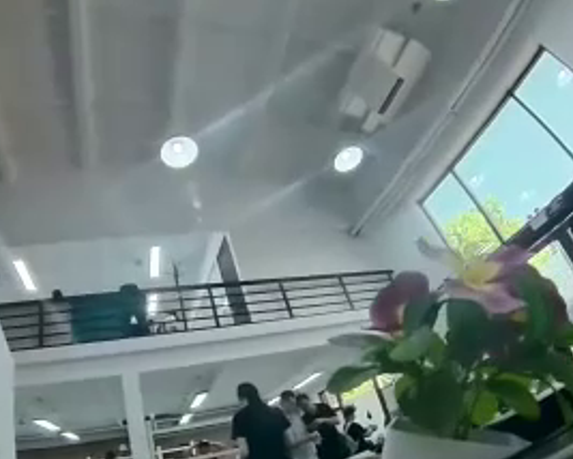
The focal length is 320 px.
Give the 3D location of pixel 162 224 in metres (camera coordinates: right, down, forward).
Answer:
(-2.040, -0.151, 5.200)

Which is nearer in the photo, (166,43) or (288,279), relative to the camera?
(166,43)

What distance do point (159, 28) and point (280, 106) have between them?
197.3cm

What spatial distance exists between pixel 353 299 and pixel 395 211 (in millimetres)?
1945

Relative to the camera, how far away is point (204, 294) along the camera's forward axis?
4737 millimetres

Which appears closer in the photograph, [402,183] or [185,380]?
[185,380]

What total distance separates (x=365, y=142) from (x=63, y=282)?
5393mm

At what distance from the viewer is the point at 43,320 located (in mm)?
3524

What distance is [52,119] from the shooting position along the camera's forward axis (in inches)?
155.09

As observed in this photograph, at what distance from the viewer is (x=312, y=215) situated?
6.330m

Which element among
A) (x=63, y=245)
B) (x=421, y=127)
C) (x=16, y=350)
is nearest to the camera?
(x=16, y=350)

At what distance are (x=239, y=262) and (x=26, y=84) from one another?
4.138 m

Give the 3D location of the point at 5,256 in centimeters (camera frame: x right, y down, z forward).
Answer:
(-427.2, 17.4, 382.9)

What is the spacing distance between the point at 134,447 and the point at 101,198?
383.1cm

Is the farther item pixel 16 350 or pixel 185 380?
pixel 185 380

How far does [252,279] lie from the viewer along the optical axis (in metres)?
5.067

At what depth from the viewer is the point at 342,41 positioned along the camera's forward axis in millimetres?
4631

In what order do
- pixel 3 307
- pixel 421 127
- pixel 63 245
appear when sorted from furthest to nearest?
pixel 421 127
pixel 63 245
pixel 3 307

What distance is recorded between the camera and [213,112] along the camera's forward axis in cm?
470.8

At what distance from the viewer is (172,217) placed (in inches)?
207.46

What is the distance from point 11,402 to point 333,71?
549.7 cm

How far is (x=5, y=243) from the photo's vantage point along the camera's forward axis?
3.736 meters

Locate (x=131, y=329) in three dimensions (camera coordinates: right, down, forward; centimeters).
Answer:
(-207.6, 131.1, 389.7)
